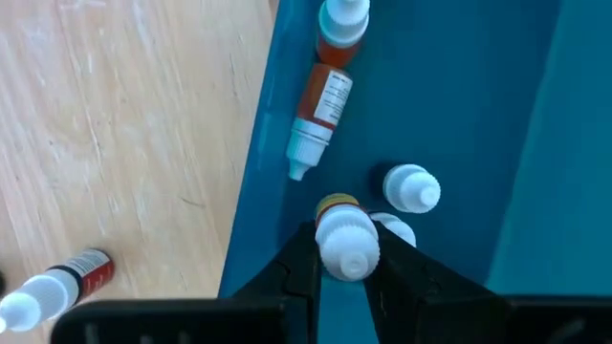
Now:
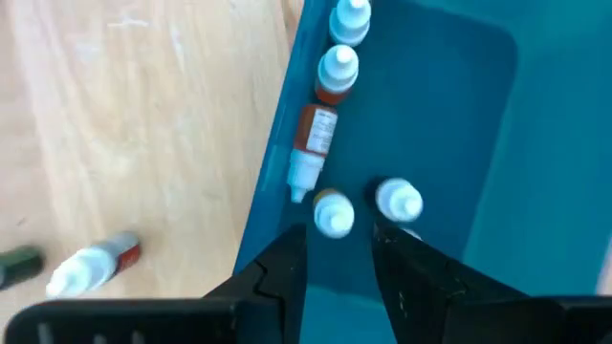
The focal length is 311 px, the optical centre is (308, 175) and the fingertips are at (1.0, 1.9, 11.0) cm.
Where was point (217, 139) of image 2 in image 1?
[194, 137]
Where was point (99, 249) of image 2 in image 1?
[60, 272]
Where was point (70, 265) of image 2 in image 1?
[18, 294]
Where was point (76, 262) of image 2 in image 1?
[26, 291]
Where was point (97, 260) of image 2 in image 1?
[54, 285]
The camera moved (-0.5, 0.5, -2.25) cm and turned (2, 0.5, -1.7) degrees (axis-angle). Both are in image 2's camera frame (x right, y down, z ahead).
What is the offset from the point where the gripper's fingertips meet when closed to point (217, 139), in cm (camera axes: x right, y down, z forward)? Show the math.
Same point in image 1: (194, 137)
Lens distortion: small
Corrected for the turn = (194, 137) rotated by (-2, -0.5, 1.7) degrees = (192, 144)
Parallax in x = 192 - 217 = -25 px
Pixels from centre = 192 - 308 = -116 px
Depth = (focal length * move right - pixels from centre * move ahead) / parallax = (311 * (-0.5) - (-116) * (-2.25)) / (-25) = (-155.5 - 261) / (-25) = -416.5 / (-25) = 16.7 cm
Right of the camera = (x - centre x) * depth / focal length = (217 - 308) * 16.7 / 311 = -4.9 cm
Down from the camera = (y - centre y) * depth / focal length = (139 - 175) * 16.7 / 311 = -1.9 cm
From the fingertips = (right, down, depth) - fingertips = (-4.9, -1.9, 16.7) - (1.0, 1.9, 11.0) = (-5.9, -3.8, 5.7) cm
Between the fingers? no
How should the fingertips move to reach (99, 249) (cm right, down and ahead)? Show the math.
Same point in image 1: (60, 272)
Lens distortion: small
Corrected for the turn = (60, 272) rotated by (-2, -0.5, 1.7) degrees = (50, 277)
Parallax in x = 50 - 99 = -49 px
Pixels from centre = 50 - 308 = -258 px
Depth = (focal length * move right - pixels from centre * move ahead) / parallax = (311 * (-0.5) - (-258) * (-2.25)) / (-49) = (-155.5 - 580.5) / (-49) = -736 / (-49) = 15.0 cm
Right of the camera ≈ -10.2 cm
Down from the camera ≈ 3.7 cm
From the fingertips = (right, down, depth) - fingertips = (-10.2, 3.7, 15.0) - (1.0, 1.9, 11.0) = (-11.2, 1.8, 4.0) cm
Between the fingers? no
